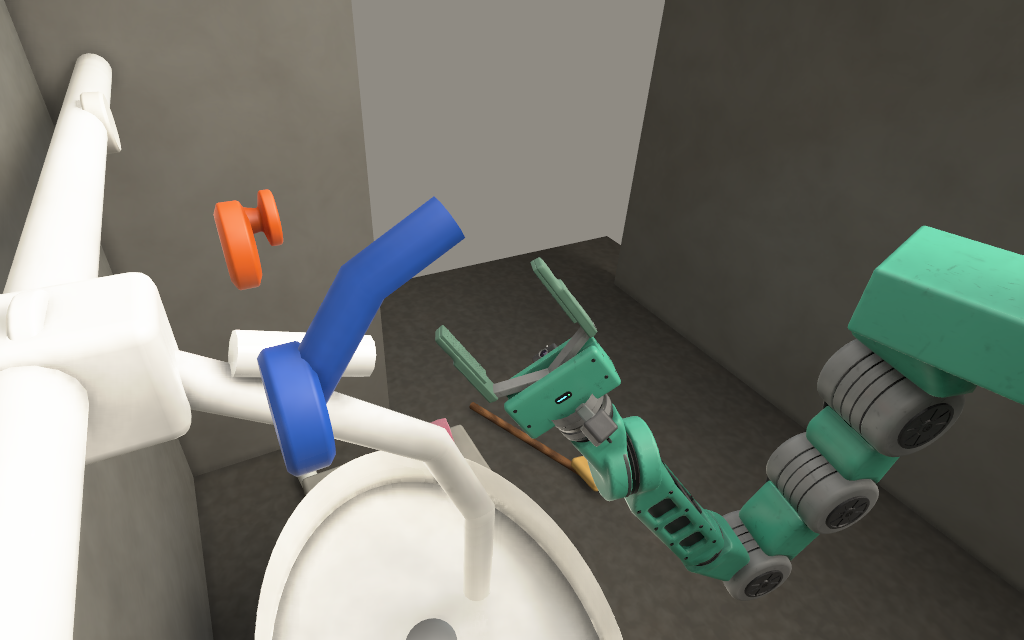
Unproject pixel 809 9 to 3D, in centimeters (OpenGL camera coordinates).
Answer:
(115.0, 120.0, -217.2)

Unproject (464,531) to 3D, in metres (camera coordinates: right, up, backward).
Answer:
(-0.083, -0.370, -0.984)

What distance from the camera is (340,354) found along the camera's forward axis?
418 mm

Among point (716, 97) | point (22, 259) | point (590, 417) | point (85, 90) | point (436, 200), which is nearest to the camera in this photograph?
point (436, 200)

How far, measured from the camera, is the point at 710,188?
2.799m

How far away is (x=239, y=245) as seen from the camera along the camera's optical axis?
657mm

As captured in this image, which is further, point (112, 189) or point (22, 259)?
point (112, 189)

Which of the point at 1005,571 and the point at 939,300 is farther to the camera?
the point at 1005,571

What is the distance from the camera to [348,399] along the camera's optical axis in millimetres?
700

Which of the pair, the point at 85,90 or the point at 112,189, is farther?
the point at 112,189

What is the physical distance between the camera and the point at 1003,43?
5.566ft

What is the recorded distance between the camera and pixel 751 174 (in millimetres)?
2573

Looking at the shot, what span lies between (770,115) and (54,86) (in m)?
2.499

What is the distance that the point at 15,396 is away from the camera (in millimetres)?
418

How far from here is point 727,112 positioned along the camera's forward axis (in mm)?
2607

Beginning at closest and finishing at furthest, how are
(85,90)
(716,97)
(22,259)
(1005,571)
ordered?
(22,259) → (85,90) → (1005,571) → (716,97)

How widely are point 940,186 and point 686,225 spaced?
47.18 inches

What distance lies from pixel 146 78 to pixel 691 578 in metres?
2.297

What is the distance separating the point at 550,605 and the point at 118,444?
0.901 metres

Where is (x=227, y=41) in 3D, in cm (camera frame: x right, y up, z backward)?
(-78.6, 76.9, -155.2)

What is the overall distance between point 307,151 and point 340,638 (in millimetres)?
1403

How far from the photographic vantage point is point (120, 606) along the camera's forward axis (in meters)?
0.975

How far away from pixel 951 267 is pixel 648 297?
2834 millimetres
